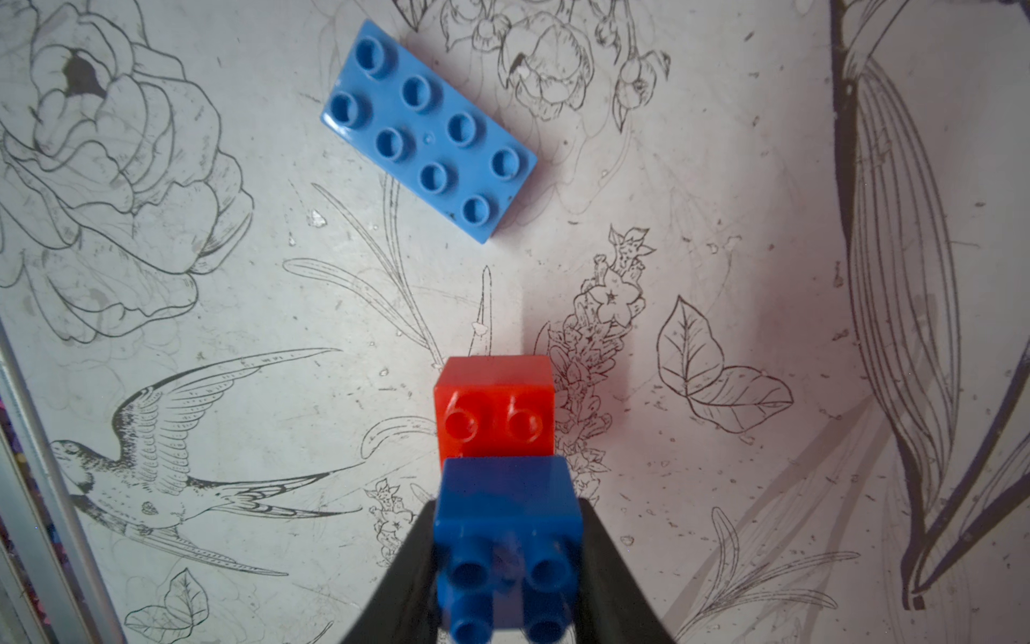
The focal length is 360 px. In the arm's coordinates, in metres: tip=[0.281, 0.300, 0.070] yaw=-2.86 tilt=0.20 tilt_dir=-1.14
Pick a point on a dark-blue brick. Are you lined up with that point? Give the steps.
Dark-blue brick: pixel (506, 513)
Spot straight below the gripper: (508, 522)
Gap right in the picture ≈ 0.000 m
Gap up in the picture ≈ 0.015 m
Picture right, in the arm's axes = (cos(yaw), sin(yaw)) = (cos(-2.86), sin(-2.86)) = (-0.961, -0.278)
Picture up, in the arm's axes = (-sin(yaw), cos(yaw)) = (0.278, -0.961)
Move = gap right · picture right + gap up · picture up = 0.000 · (-0.961, -0.278) + 0.015 · (0.278, -0.961) = (0.004, -0.014) m
Goal = tip + move = (0.281, 0.300) + (0.004, -0.014) = (0.285, 0.286) m
Distance to move = √(0.004² + (-0.014)²) = 0.015 m
Lined up (within 0.02 m)? 0.015 < 0.02, so yes
